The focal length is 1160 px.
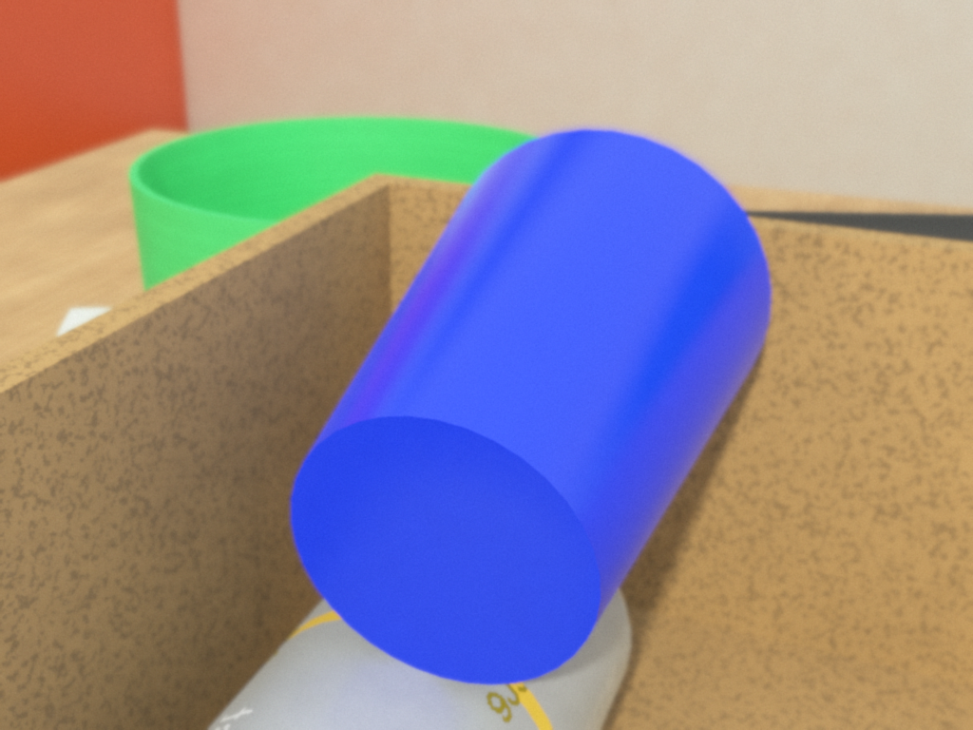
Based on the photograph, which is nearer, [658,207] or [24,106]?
[658,207]

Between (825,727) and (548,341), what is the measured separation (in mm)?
154

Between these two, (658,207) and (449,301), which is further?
(658,207)

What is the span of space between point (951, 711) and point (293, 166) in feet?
1.13

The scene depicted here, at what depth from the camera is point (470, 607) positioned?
0.20 metres

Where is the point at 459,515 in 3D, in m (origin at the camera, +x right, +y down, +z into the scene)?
(-0.004, 0.024, 0.186)

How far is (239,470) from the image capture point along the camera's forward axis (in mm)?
264

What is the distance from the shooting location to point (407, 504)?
189 mm

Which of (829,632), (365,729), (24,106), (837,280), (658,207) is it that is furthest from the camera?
(24,106)

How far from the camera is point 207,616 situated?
0.26 meters

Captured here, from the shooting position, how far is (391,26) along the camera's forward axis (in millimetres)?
4005

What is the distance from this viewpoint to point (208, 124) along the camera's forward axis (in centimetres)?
455.8

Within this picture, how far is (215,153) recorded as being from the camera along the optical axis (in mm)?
486

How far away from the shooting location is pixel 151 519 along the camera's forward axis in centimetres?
23.4

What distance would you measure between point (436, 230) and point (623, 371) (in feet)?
0.41

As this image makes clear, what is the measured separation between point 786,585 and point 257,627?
141 mm

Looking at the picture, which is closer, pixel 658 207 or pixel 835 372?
pixel 658 207

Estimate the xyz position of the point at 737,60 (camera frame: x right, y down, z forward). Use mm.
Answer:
(748, -906, 3464)

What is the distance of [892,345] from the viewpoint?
11.08 inches

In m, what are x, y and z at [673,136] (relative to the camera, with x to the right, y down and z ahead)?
(0.584, -0.715, 3.643)

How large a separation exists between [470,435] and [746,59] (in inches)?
137.25

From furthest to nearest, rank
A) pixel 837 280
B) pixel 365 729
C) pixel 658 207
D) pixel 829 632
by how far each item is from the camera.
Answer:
pixel 829 632, pixel 837 280, pixel 658 207, pixel 365 729

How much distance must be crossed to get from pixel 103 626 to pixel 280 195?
0.32 metres
